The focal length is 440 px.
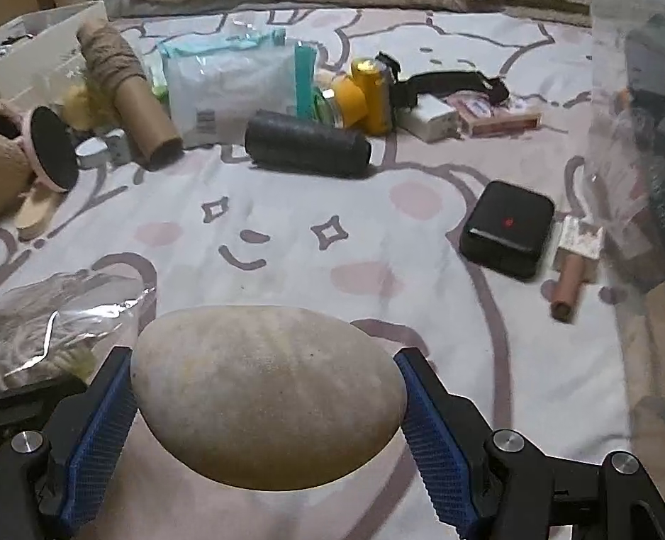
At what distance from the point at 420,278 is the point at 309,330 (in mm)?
186

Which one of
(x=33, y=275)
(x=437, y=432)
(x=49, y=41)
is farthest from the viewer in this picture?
(x=49, y=41)

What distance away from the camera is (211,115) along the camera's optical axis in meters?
0.402

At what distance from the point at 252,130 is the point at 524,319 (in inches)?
10.46

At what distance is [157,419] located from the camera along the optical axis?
3.63 inches

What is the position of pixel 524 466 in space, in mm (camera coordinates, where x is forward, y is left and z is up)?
(72, -38, -37)

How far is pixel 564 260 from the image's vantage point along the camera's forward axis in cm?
26.7

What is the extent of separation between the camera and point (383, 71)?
0.375 meters

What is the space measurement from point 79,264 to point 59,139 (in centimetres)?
17.9

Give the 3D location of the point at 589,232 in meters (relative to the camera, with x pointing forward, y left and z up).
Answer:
(0.272, -0.184, 0.023)

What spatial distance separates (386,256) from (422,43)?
454 mm

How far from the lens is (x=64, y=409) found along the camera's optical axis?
0.079 meters

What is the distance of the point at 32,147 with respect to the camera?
327 mm

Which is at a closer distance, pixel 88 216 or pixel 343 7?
pixel 88 216

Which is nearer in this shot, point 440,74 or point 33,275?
point 33,275

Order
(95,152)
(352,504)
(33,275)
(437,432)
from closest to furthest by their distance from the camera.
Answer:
(437,432) < (352,504) < (33,275) < (95,152)

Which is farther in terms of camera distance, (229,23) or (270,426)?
(229,23)

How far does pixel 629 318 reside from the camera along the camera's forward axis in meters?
0.230

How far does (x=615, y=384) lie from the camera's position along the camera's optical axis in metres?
0.206

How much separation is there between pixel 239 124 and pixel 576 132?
0.356m

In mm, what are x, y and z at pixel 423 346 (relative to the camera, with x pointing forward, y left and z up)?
(238, -51, -43)

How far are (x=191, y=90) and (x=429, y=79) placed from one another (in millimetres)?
247

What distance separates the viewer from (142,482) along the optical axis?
18.3 centimetres
